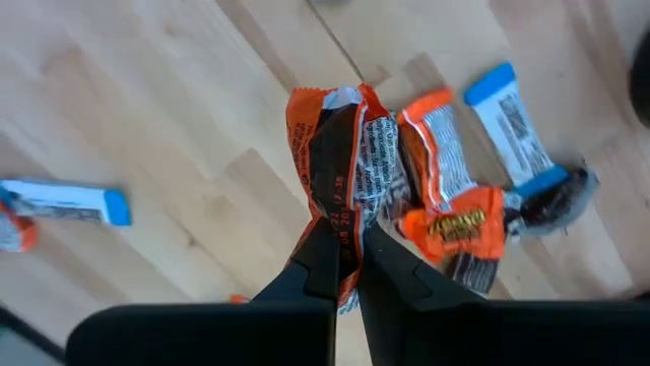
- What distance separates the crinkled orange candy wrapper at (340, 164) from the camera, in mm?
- 91 mm
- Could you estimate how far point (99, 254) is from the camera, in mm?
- 270 mm
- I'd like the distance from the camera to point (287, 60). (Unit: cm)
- 21.3 cm
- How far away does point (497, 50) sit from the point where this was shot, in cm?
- 20.9 cm
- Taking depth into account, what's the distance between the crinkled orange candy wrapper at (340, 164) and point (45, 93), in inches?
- 9.5 in
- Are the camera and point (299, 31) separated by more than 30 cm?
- no
